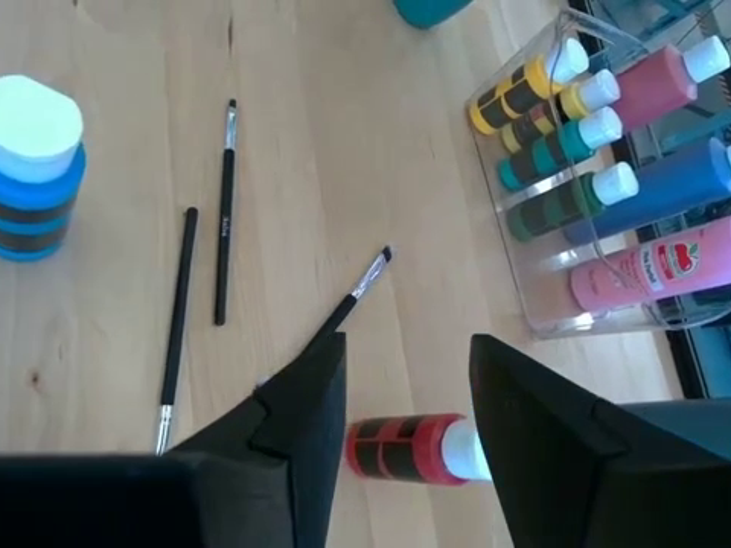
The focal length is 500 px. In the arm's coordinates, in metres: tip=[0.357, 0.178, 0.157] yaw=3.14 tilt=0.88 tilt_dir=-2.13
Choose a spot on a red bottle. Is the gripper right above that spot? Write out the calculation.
Red bottle: at (408, 451)
Where the gripper would land: (200, 409)
Gap right in the picture ≈ 0.088 m
Gap up in the picture ≈ -0.020 m
Picture right, in the arm's axes = (cos(yaw), sin(yaw)) = (cos(3.14), sin(3.14)) = (-1.000, 0.002)
Picture up, in the arm's axes = (-sin(yaw), cos(yaw)) = (-0.002, -1.000)
Move = gap right × picture right + gap up × picture up = 0.088 × (-1.000, 0.002) + (-0.020) × (-0.002, -1.000) = (-0.088, 0.020) m
Target = tip + move = (0.357, 0.178) + (-0.088, 0.020) = (0.269, 0.198) m
Length of the move = √((-0.088)² + 0.020²) = 0.090 m
Lined up (within 0.02 m)? 0.090 ≥ 0.02, so no
